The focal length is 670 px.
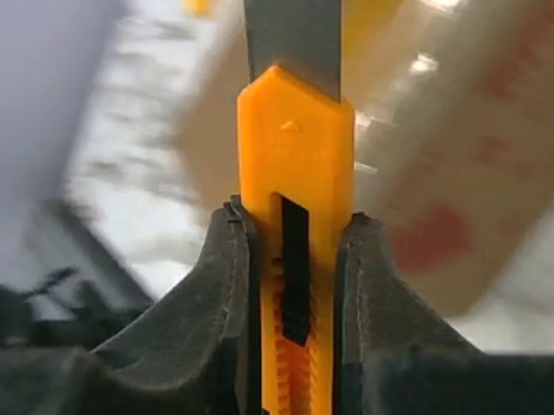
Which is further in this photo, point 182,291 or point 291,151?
point 291,151

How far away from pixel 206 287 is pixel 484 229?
23.1cm

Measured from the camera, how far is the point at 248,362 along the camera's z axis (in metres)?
0.077

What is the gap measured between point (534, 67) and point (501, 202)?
75mm

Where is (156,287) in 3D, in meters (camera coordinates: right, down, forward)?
(-0.104, 0.069, 0.610)

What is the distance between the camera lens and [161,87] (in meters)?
0.665

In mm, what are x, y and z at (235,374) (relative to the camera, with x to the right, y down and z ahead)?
(-4, 16, 68)

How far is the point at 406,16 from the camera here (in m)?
0.223

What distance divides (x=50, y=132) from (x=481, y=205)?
0.671m

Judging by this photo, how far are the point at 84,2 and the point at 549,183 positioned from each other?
658 mm

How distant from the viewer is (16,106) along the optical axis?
0.811 meters

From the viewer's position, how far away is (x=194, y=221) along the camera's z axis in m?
0.580

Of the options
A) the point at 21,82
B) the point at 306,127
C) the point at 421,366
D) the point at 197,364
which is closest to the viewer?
the point at 421,366

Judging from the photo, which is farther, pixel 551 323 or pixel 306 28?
pixel 551 323

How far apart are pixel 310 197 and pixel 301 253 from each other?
0.039 feet

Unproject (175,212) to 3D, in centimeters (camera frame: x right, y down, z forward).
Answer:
(-8.8, 0.4, 60.5)

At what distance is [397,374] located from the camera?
0.111 ft

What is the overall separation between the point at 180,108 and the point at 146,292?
170mm

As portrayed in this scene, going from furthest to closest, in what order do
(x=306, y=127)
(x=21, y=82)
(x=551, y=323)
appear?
(x=21, y=82) → (x=551, y=323) → (x=306, y=127)

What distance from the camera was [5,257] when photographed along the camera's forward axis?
0.876 metres

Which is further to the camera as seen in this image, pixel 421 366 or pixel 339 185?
pixel 339 185

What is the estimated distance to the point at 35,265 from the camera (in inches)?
33.00

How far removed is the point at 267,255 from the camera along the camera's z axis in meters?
0.116
